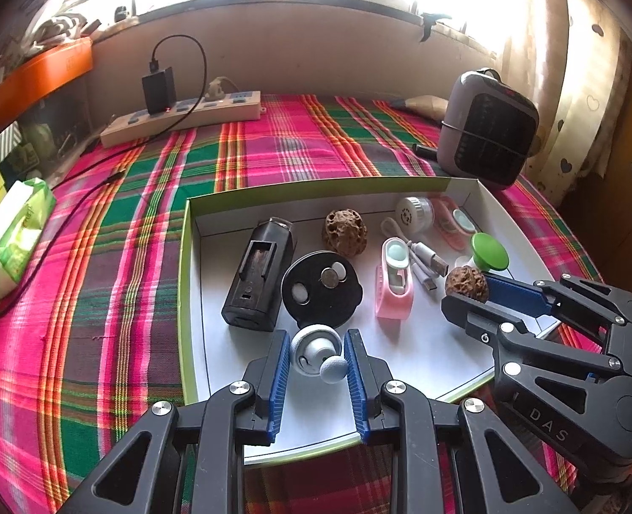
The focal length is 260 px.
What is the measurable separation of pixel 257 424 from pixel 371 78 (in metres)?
0.573

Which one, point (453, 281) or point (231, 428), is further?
point (453, 281)

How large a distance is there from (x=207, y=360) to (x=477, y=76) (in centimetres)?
33.7

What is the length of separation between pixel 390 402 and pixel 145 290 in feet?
0.507

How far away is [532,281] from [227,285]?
8.98 inches

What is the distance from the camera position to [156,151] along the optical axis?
0.848 ft

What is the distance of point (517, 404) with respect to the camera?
0.205ft

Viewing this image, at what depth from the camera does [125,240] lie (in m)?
0.167

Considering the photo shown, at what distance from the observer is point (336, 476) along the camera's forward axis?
0.296 ft

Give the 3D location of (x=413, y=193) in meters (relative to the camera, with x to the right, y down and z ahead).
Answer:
(0.079, -0.052, 0.196)

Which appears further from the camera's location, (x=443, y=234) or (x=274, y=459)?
(x=443, y=234)

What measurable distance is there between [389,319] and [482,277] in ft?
0.211

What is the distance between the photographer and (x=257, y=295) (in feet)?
0.411

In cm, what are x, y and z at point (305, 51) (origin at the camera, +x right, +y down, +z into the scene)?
(-2.0, -38.6, 37.8)

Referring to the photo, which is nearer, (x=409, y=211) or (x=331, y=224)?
(x=331, y=224)

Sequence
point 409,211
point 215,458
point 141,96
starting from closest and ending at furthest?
point 215,458
point 409,211
point 141,96

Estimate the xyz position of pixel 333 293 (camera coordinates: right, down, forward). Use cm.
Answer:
(0.9, 1.9, 13.2)

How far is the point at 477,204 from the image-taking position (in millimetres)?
208

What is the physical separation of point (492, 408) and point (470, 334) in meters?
0.057

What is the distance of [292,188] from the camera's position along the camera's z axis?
166 millimetres

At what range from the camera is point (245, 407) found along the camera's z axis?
7.0 cm

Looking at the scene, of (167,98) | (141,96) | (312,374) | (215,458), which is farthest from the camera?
(141,96)

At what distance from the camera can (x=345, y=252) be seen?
15.7 cm
